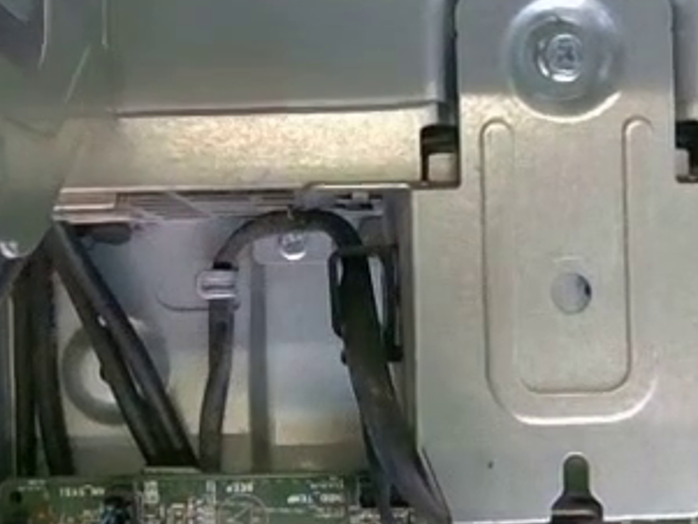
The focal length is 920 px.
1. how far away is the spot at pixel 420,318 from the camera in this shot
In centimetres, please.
14.2 cm
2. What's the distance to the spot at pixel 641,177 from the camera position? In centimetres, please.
14.3 cm
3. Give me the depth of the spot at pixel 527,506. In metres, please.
0.142 m
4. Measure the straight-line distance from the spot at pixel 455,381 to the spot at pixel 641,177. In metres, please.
0.043 m
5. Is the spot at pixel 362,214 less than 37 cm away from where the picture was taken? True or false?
true
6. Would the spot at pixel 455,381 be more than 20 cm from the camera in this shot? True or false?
false
